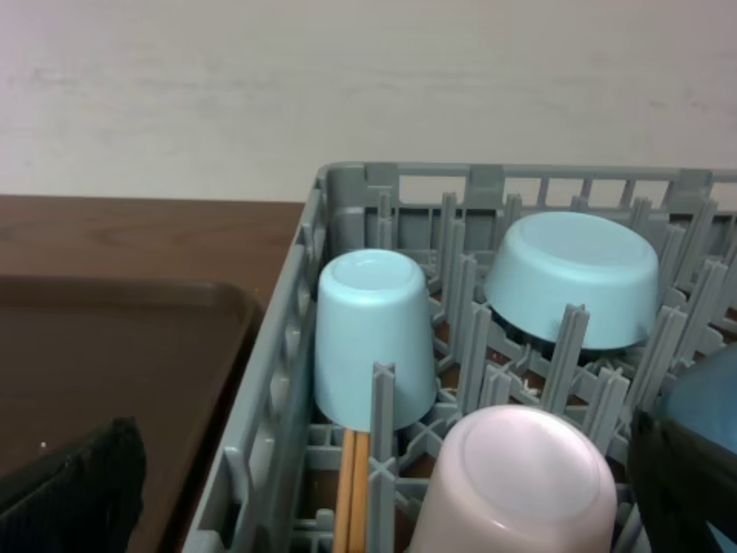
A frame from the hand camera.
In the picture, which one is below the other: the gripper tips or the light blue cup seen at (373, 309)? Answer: the gripper tips
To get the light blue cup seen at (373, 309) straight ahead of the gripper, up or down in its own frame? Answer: down
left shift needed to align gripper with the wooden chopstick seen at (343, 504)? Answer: yes
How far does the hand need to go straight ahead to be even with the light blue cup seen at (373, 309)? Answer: roughly 14.7 centimetres
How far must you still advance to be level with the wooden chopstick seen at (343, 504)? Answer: roughly 10.3 centimetres
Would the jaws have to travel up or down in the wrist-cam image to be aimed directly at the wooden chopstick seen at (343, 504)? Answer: down
